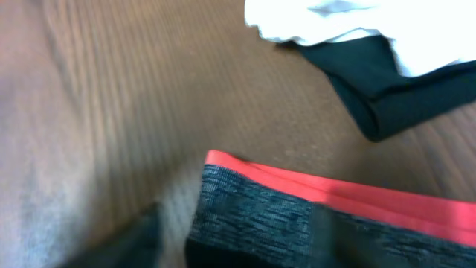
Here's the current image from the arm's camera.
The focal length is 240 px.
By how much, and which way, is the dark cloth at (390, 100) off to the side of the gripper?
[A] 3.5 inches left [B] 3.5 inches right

[B] 3.5 inches right

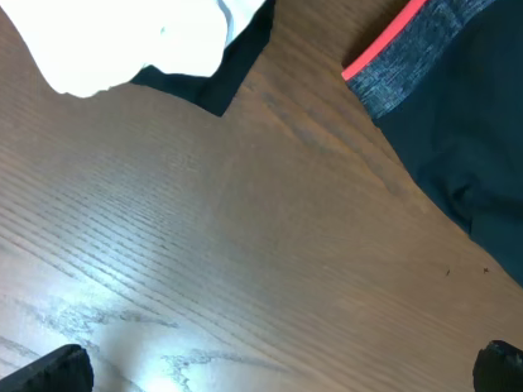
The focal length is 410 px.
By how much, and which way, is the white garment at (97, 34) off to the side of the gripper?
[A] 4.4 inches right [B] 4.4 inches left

[B] 4.4 inches left

